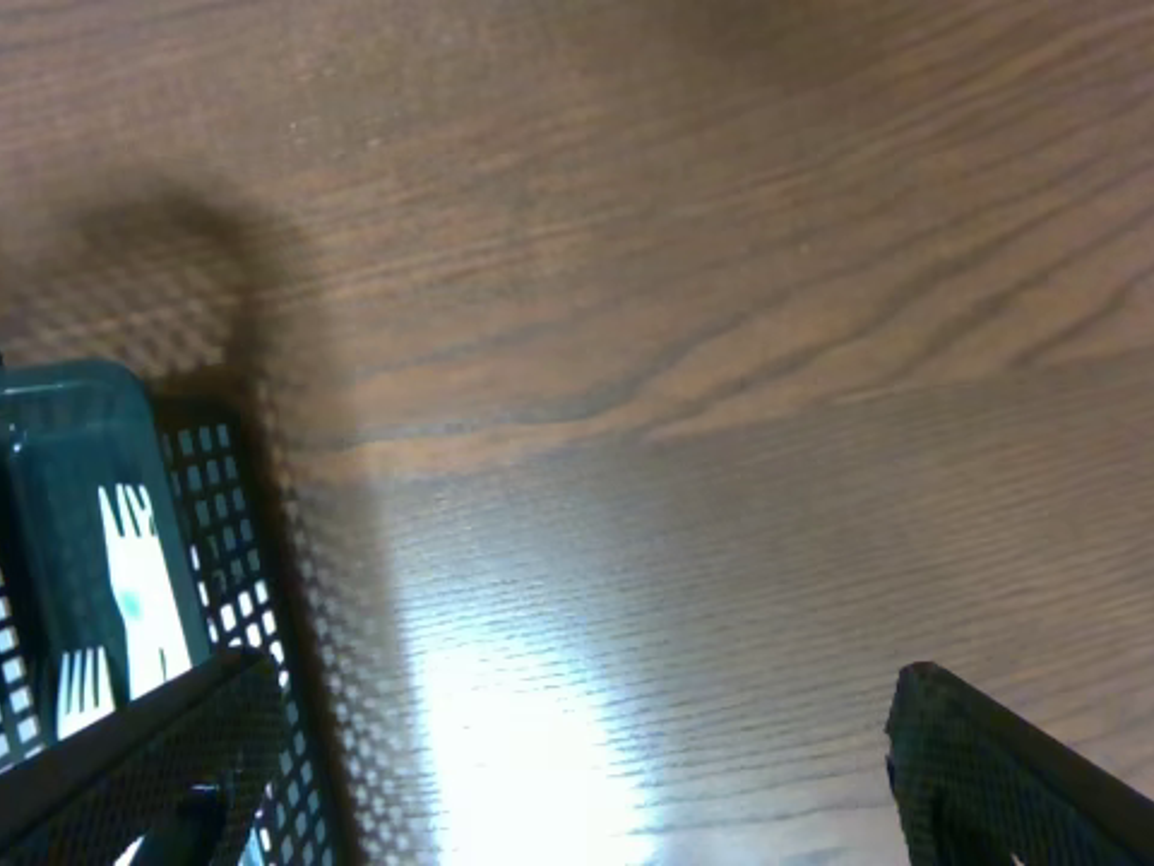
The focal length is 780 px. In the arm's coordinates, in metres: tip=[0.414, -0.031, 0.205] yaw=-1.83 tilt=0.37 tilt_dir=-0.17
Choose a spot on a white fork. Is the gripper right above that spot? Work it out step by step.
White fork: at (92, 674)
Going straight down, the gripper lands at: (601, 486)
Error right in the image ≈ -0.209 m
Error up in the image ≈ -0.079 m
Image right, in the arm's axes = (cos(yaw), sin(yaw)) = (cos(-1.83), sin(-1.83)) = (-0.256, -0.967)
Image up, in the arm's axes = (-sin(yaw), cos(yaw)) = (0.967, -0.256)
Move = error right * image right + error up * image up = -0.209 * (-0.256, -0.967) + (-0.079) * (0.967, -0.256) = (-0.023, 0.222) m
Goal = tip + move = (0.414, -0.031) + (-0.023, 0.222) = (0.391, 0.191) m
Distance to move = sqrt((-0.023)^2 + 0.222^2) = 0.223 m
Lined up (within 0.02 m)? 0.223 >= 0.02, so no
